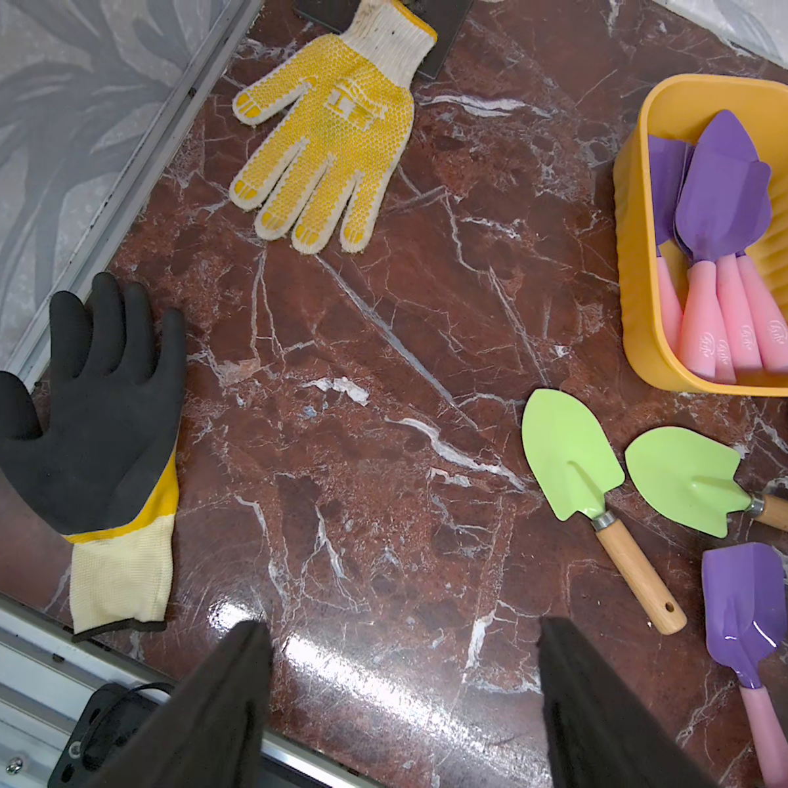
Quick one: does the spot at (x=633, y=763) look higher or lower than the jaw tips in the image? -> In the image, the spot at (x=633, y=763) appears lower than the jaw tips.
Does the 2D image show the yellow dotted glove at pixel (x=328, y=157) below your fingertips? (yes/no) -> No.
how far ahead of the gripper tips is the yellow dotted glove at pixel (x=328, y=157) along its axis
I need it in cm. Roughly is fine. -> It's 37 cm.
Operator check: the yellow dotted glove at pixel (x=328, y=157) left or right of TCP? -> For the yellow dotted glove at pixel (x=328, y=157), it's left.
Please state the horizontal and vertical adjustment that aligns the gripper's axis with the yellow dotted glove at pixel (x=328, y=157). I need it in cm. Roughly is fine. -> To center the yellow dotted glove at pixel (x=328, y=157) on the tool axis, the gripper moves 6 cm left and 9 cm up.
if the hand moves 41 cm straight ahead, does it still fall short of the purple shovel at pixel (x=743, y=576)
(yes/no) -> No.
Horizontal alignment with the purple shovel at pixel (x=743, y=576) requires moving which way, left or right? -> I'd say right.
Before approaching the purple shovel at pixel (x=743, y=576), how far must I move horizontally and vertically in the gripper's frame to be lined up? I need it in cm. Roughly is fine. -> Aligning the claw with the purple shovel at pixel (x=743, y=576) in the end effector's frame takes 26 cm right and 19 cm down.
